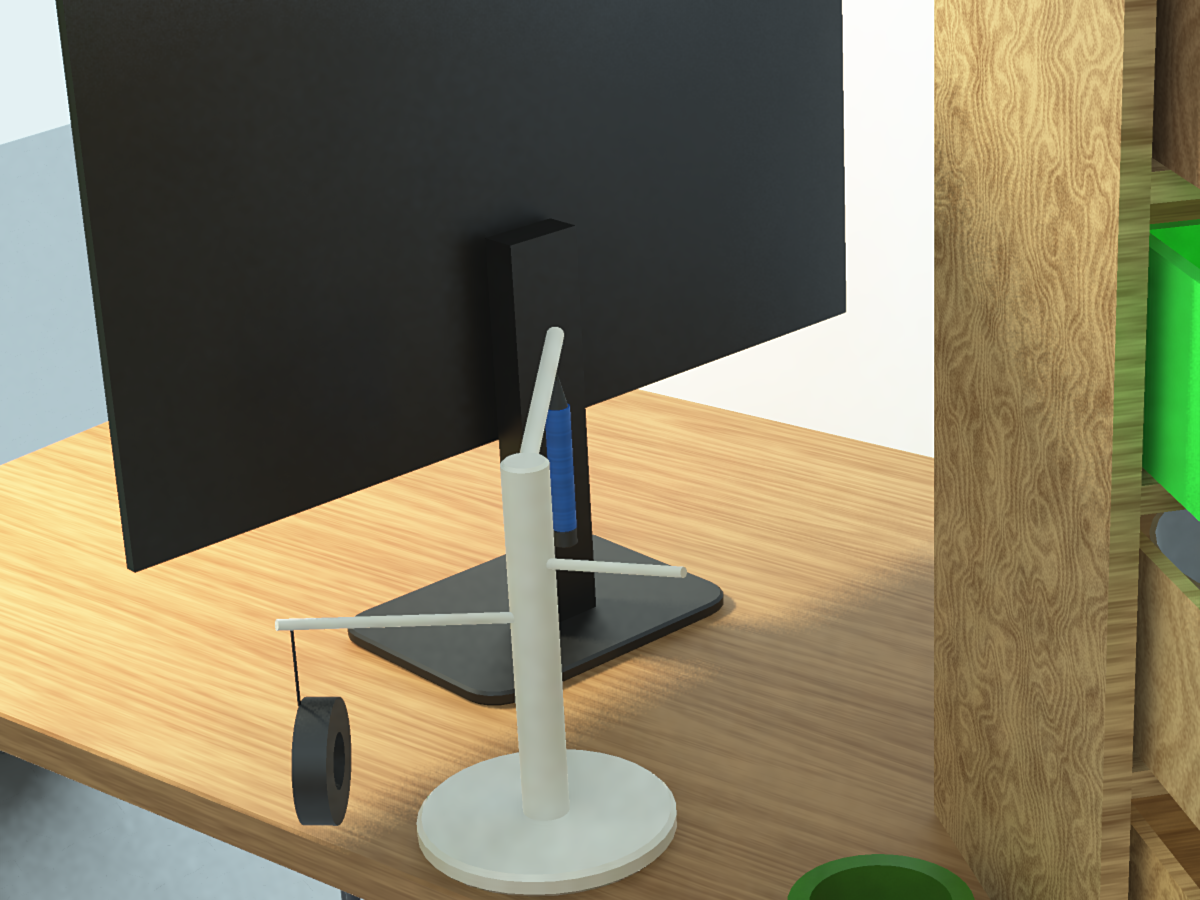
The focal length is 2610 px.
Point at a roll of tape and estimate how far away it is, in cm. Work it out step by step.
Pixel: (321, 761)
Endpoints: (321, 697), (321, 825)
Size in pixels = 825 - 697 = 128 px
True size: about 6.9 cm
Distance = focal length * true size / size in pixels = 2610 * 6.9 / 128 = 140.7 cm
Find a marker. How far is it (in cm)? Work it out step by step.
Pixel: (561, 468)
Endpoints: (555, 376), (565, 547)
Size in pixels = sqrt((565 - 555)^2 + (547 - 376)^2) = 171 px
True size: about 10.9 cm
Distance = focal length * true size / size in pixels = 2610 * 10.9 / 171 = 166.4 cm
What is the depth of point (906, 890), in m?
1.421
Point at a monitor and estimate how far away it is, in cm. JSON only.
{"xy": [431, 252], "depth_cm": 163.3}
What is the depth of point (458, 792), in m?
1.537
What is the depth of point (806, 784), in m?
1.555
